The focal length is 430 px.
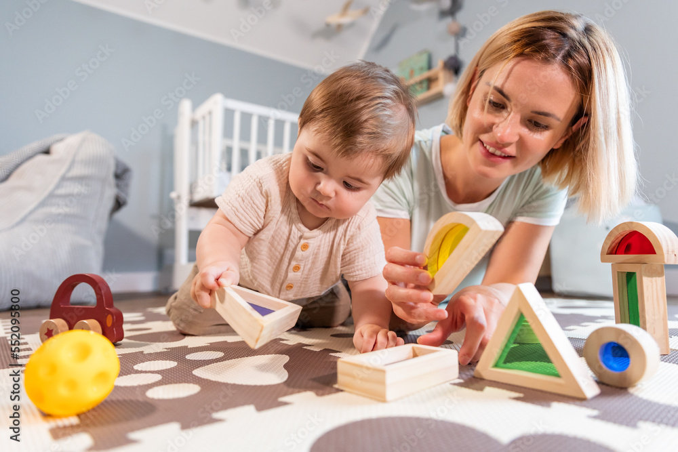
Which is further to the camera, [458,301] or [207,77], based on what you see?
[207,77]

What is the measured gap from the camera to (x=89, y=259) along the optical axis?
1486 millimetres

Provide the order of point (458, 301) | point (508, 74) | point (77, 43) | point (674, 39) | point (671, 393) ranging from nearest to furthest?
point (671, 393)
point (458, 301)
point (508, 74)
point (674, 39)
point (77, 43)

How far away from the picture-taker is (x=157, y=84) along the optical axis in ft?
7.57

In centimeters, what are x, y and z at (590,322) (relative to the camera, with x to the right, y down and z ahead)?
(56, 22, 97)

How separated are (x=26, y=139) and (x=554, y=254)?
7.92 feet

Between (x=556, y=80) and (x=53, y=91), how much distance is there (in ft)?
7.28

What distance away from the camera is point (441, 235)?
1.93 ft

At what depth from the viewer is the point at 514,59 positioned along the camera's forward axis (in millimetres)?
759

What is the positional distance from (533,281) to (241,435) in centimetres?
71

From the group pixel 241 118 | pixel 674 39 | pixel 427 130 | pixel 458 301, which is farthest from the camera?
pixel 241 118

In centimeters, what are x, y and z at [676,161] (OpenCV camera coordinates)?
(122, -23, 157)

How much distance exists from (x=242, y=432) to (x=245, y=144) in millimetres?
2218

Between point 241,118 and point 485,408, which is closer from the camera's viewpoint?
point 485,408

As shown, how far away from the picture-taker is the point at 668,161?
1.59 m

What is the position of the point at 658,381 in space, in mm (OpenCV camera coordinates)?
(388, 188, 525)

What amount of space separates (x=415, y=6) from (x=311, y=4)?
61 cm

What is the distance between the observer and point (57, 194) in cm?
148

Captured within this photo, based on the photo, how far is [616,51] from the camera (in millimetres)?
821

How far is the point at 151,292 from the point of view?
2182mm

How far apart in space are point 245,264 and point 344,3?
2280mm

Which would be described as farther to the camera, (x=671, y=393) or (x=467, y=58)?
(x=467, y=58)

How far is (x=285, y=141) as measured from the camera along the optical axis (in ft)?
6.76
